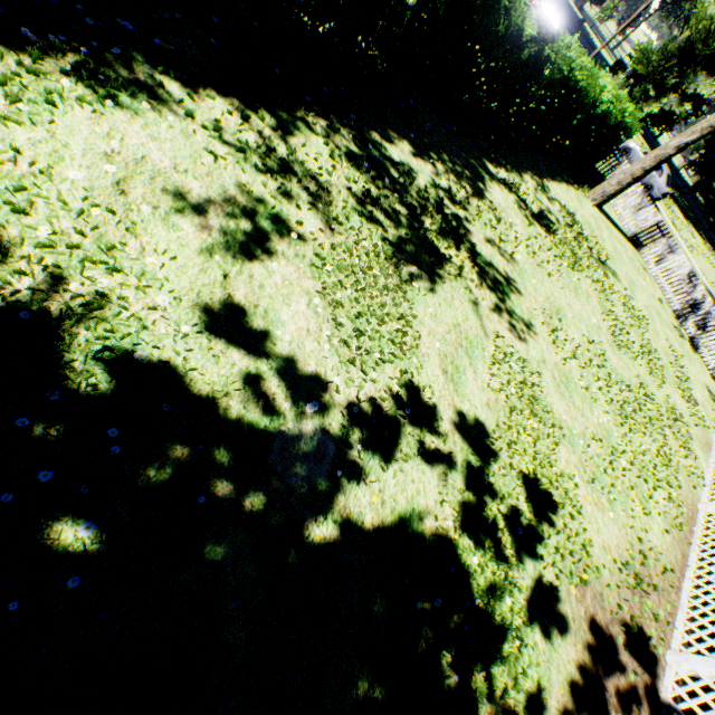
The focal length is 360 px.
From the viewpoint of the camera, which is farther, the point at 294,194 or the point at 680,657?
the point at 680,657

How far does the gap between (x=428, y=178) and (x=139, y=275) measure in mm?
6072

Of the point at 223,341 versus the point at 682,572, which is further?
the point at 682,572

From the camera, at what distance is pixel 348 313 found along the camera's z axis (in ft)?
14.9

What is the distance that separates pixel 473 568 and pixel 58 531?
4.03 meters

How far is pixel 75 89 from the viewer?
140 inches

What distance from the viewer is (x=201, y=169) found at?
4137 millimetres

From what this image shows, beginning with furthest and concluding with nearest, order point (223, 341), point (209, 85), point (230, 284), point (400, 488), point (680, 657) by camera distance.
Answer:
point (680, 657), point (209, 85), point (400, 488), point (230, 284), point (223, 341)

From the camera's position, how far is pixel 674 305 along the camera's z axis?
53.5 ft

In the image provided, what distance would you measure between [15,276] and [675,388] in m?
16.1

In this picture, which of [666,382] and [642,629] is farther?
[666,382]

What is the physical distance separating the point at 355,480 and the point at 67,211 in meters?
3.67

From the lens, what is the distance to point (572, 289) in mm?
9719

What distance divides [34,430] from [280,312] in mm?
2313

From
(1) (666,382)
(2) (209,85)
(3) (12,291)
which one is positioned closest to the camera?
(3) (12,291)

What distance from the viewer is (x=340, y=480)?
3682 millimetres

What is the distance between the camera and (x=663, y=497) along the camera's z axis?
7.98 m

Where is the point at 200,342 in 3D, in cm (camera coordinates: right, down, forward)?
(-149, -14, 339)

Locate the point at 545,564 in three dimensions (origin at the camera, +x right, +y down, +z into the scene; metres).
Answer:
(2.62, 2.89, 4.98)

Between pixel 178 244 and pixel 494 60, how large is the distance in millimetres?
9502

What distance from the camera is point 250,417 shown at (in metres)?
3.40

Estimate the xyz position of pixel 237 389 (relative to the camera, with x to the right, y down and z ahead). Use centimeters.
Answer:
(-114, 30, 339)

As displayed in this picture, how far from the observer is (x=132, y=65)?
4.12 metres
